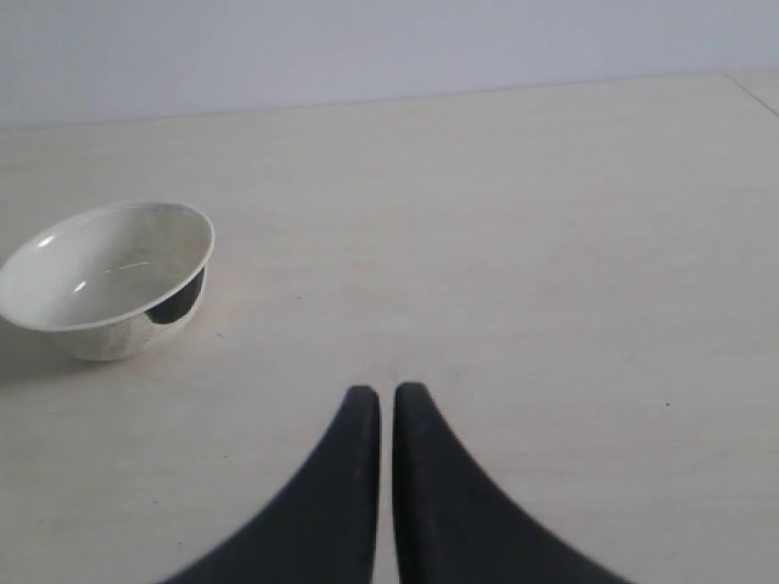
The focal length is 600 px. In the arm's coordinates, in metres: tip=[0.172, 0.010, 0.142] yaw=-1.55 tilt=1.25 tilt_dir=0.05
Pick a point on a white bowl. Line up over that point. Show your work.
White bowl: pixel (107, 280)
Spot straight below the gripper: below the image
Error right in the image ≈ -0.200 m
Error up in the image ≈ 0.243 m
Image right, in the arm's axes = (cos(yaw), sin(yaw)) = (cos(-1.55), sin(-1.55)) = (0.021, -1.000)
Image up, in the arm's axes = (-sin(yaw), cos(yaw)) = (1.000, 0.021)
Move = error right × image right + error up × image up = -0.200 × (0.021, -1.000) + 0.243 × (1.000, 0.021) = (0.239, 0.205) m
New position = tip + move = (0.172, 0.010) + (0.239, 0.205) = (0.411, 0.215) m
Distance to move = √(0.239² + 0.205²) = 0.315 m
Already lined up (within 0.02 m)? 0.315 ≥ 0.02, so no
